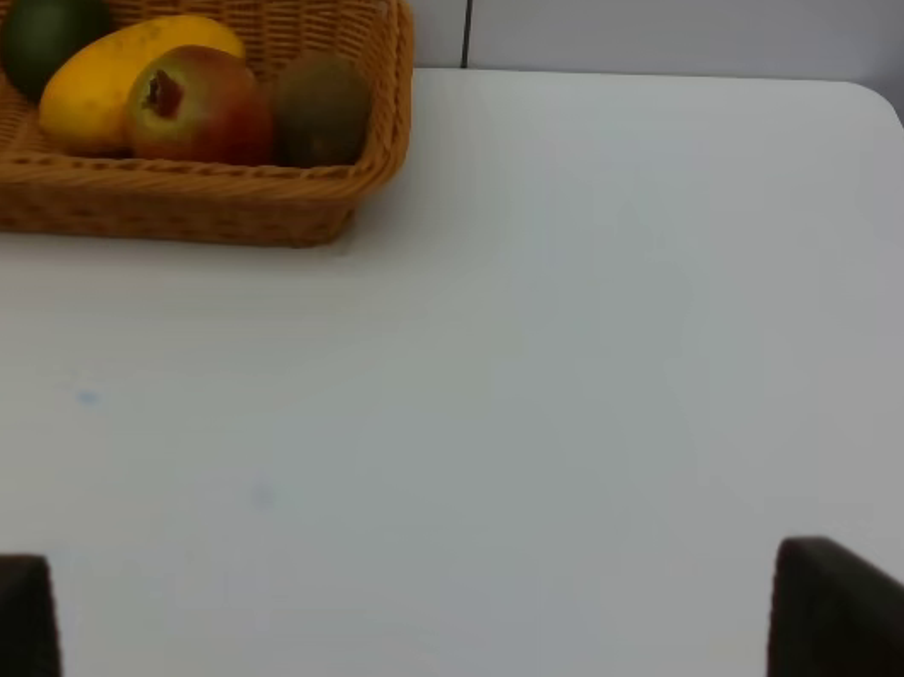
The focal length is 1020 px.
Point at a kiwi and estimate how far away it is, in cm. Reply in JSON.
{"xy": [323, 108], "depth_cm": 55.0}
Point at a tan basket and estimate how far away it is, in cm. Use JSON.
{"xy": [145, 203], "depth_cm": 52.2}
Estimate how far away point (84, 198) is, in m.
0.520
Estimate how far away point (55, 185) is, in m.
0.492
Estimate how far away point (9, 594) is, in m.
0.115
